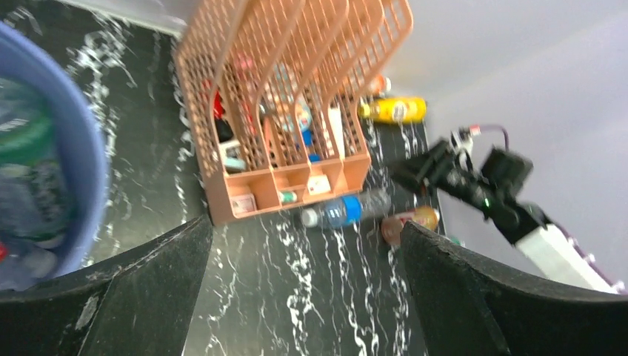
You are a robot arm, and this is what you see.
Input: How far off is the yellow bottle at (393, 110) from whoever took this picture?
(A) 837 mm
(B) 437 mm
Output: A
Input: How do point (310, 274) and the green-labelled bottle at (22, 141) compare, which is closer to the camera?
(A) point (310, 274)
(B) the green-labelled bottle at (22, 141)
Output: B
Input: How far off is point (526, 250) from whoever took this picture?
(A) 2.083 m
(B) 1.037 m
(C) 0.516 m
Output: C
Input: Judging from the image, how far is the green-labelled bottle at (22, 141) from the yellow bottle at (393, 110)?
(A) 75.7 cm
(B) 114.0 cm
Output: A
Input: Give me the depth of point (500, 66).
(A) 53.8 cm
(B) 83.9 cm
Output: B
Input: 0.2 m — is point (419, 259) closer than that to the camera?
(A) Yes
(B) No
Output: A
